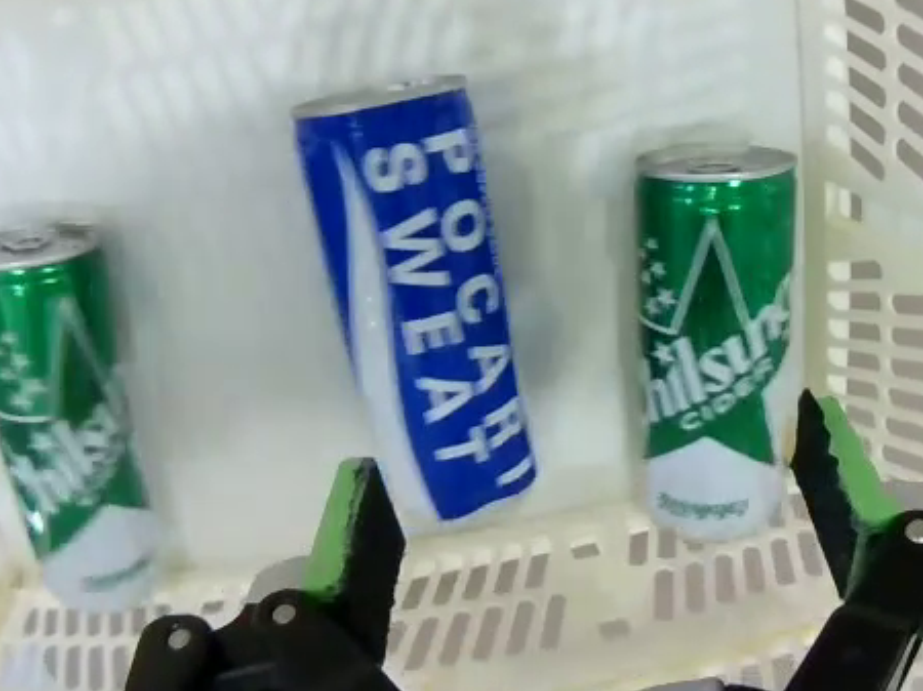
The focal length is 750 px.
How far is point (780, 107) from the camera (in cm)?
25.5
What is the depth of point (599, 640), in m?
0.223
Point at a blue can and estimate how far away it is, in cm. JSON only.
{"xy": [390, 154], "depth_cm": 18.6}
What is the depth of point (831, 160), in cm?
24.9
